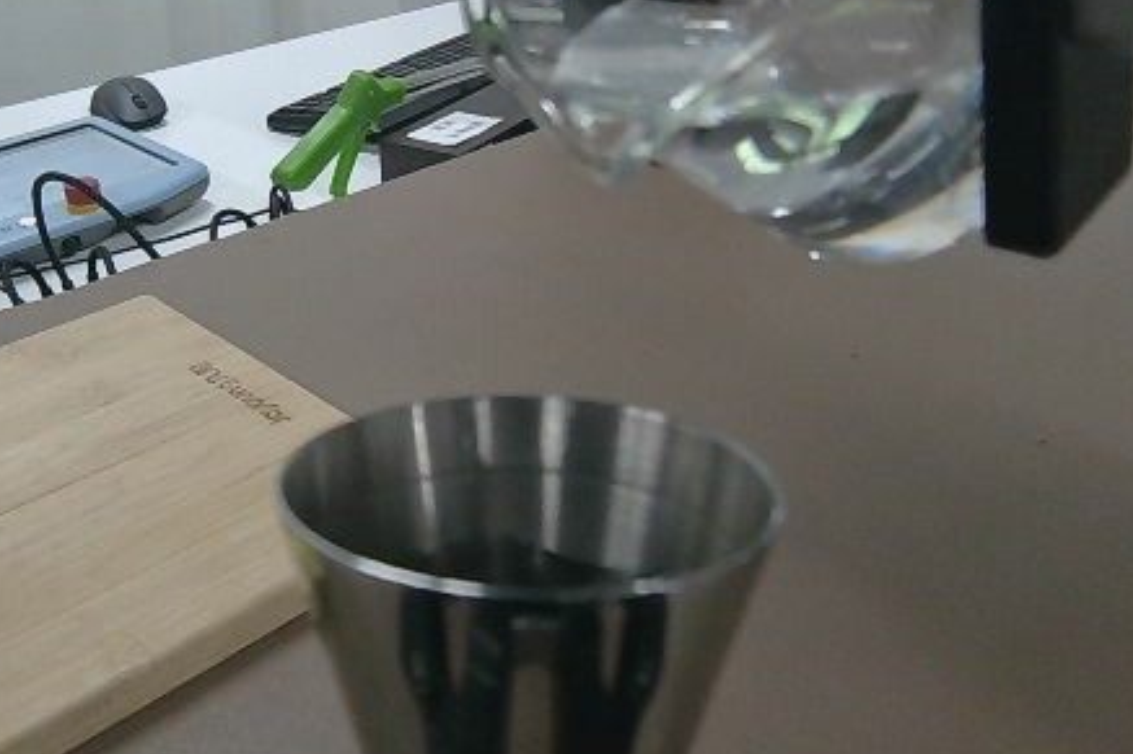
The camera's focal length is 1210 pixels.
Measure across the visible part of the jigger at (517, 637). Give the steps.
True size ~ 3.9 cm
Edge pixels: (322, 637), (729, 637)
Size in the image = 729 - 322 = 407 px
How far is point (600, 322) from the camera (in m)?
0.628
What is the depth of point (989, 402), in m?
0.547
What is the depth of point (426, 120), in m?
1.073
